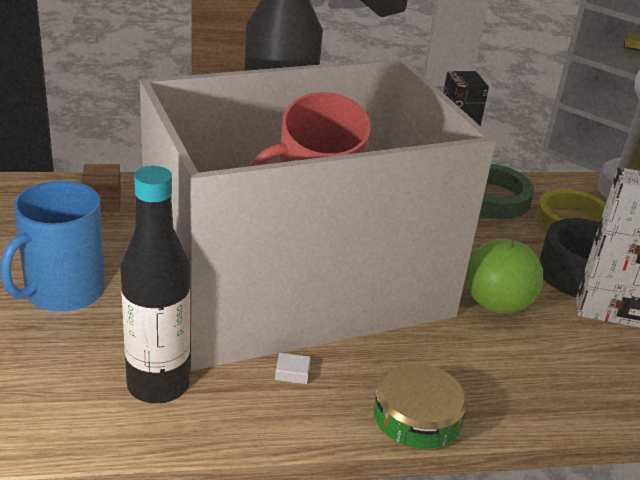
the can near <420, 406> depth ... 31.6 inches
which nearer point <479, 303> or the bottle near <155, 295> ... the bottle near <155, 295>
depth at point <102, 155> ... 101.0 inches
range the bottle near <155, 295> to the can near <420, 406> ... 10.2 inches
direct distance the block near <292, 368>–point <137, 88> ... 88.9 inches
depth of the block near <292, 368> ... 33.9 inches
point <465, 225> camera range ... 35.3 inches
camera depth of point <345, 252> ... 33.6 inches
